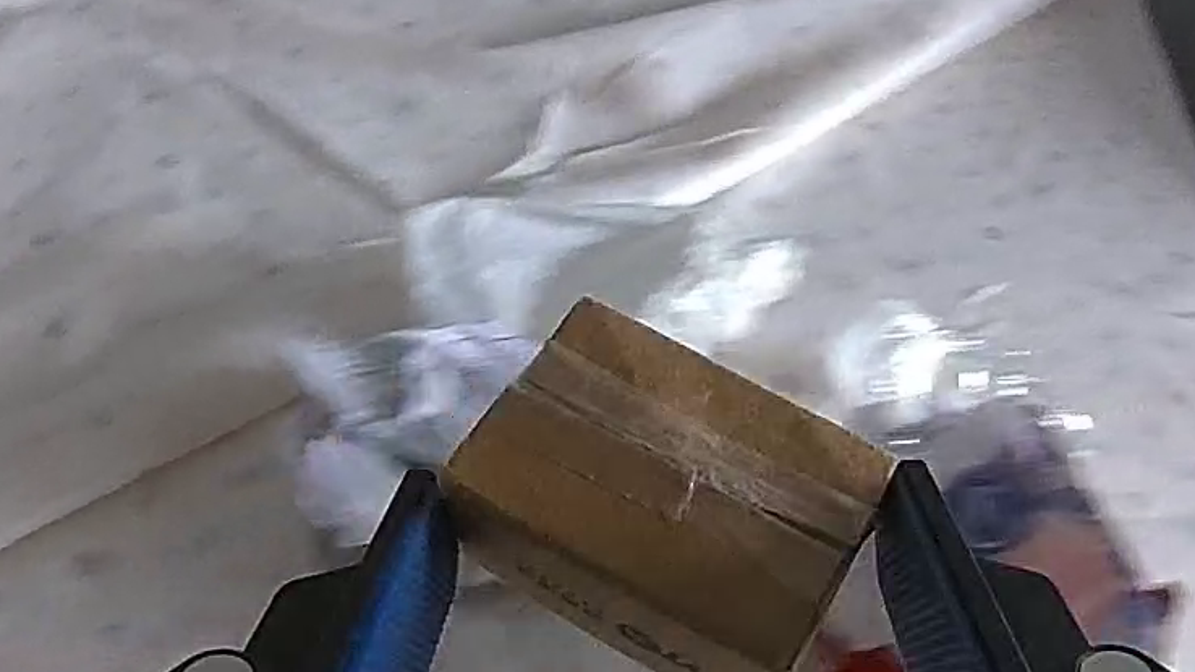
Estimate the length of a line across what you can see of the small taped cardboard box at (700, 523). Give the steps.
Physical span ≈ 4.5 cm
Endpoints: (491, 408), (833, 596)
Apparent span = √((833 − 491)² + (596 − 408)²) = 390 px
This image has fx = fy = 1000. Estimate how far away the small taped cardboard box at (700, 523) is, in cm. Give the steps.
Depth = focal length × physical span ÷ apparent span = 1000 × 4.5 ÷ 390 = 11.5 cm
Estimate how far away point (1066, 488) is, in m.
0.21
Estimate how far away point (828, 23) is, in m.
0.43
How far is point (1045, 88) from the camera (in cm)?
46.7
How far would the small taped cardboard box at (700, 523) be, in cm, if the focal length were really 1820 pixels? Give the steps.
Depth = focal length × physical span ÷ apparent span = 1820 × 4.5 ÷ 390 = 21.0 cm
